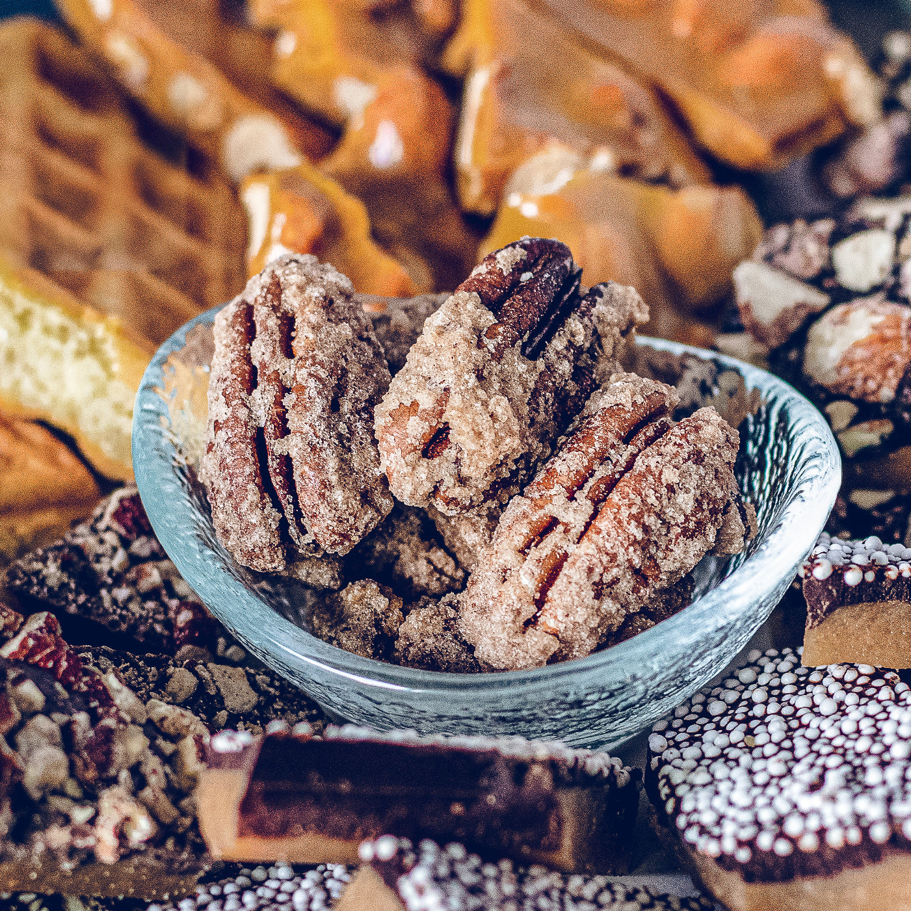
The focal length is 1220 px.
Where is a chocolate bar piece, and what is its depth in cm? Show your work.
Pixel: (415, 795)
Opposite edges: (197, 792), (634, 806)
Size in the image = √((634 − 197)² + (806 − 792)²) = 437 px
Actual size ≈ 4.2 cm
Distance = focal length × actual size ÷ size in the image = 1220 × 4.2 ÷ 437 = 11.7 cm
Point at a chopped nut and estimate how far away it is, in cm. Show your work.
Pixel: (774, 302)
Opposite edges: (733, 279), (804, 319)
Size in the image = √((804 − 733)² + (319 − 279)²) = 81 px
Actual size ≈ 1.1 cm
Distance = focal length × actual size ÷ size in the image = 1220 × 1.1 ÷ 81 = 16.6 cm
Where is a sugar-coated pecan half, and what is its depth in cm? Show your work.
Pixel: (294, 416)
Opposite edges: (283, 567), (300, 255)
Size in the image = √((300 − 283)² + (567 − 255)²) = 312 px
Actual size ≈ 3.3 cm
Distance = focal length × actual size ÷ size in the image = 1220 × 3.3 ÷ 312 = 12.9 cm
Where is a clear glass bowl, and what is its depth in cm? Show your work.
Pixel: (527, 696)
Opposite edges: (166, 549), (783, 592)
Size in the image = √((783 − 166)² + (592 − 549)²) = 618 px
Actual size ≈ 6.6 cm
Distance = focal length × actual size ÷ size in the image = 1220 × 6.6 ÷ 618 = 13.0 cm
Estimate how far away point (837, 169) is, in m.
0.206
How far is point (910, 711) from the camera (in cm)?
12.7
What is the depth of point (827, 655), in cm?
14.0
